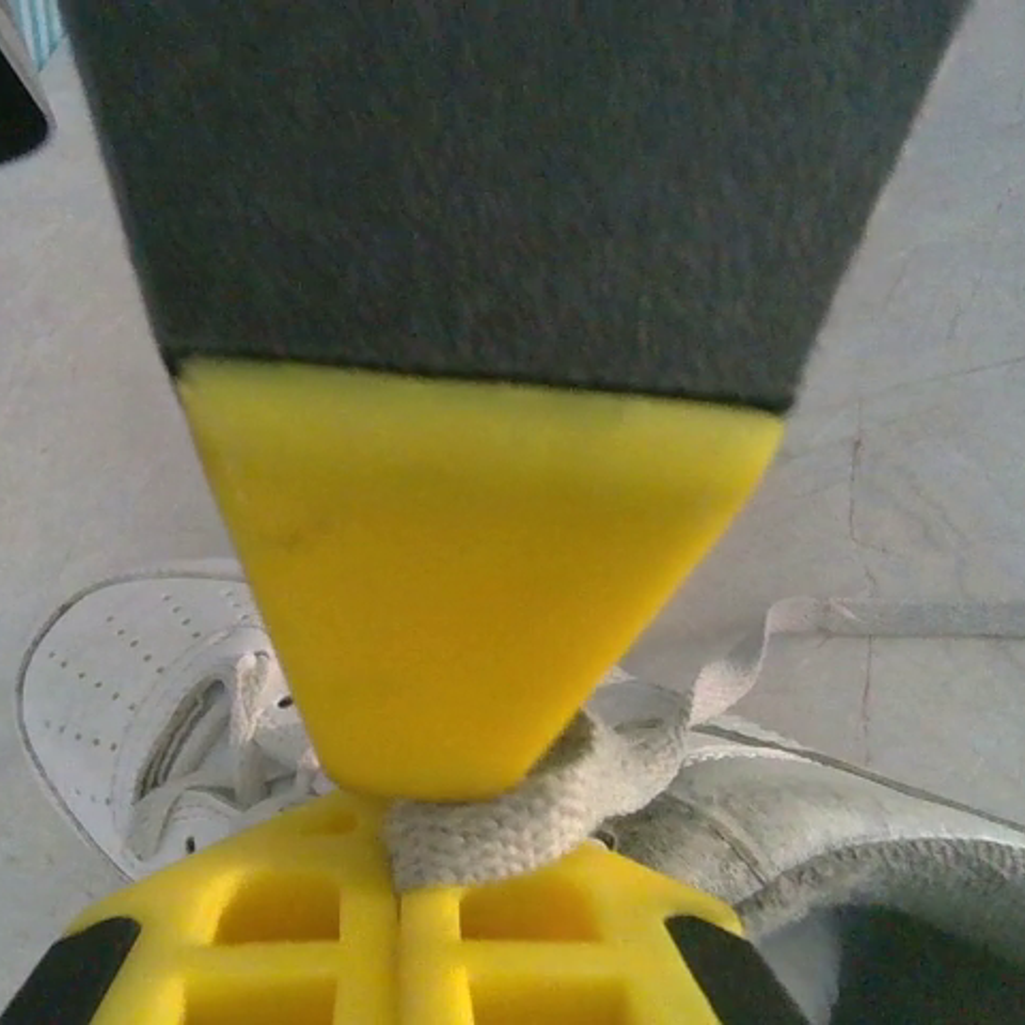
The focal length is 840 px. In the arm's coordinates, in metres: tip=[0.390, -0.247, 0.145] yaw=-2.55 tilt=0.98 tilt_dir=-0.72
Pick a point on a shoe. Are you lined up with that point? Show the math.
Shoe: at (144, 697)
Going straight down, the gripper lands at: (593, 891)
Error right in the image ≈ -0.082 m
Error up in the image ≈ 0.038 m
Image right, in the arm's axes = (cos(yaw), sin(yaw)) = (cos(-2.55), sin(-2.55)) = (-0.830, -0.558)
Image up, in the arm's axes = (-sin(yaw), cos(yaw)) = (0.558, -0.830)
Move = error right * image right + error up * image up = -0.082 * (-0.830, -0.558) + 0.038 * (0.558, -0.830) = (0.089, 0.014) m
Target = tip + move = (0.390, -0.247) + (0.089, 0.014) = (0.479, -0.233) m
Length of the move = sqrt(0.089^2 + 0.014^2) = 0.090 m
Lined up (within 0.02 m)? 0.090 >= 0.02, so no
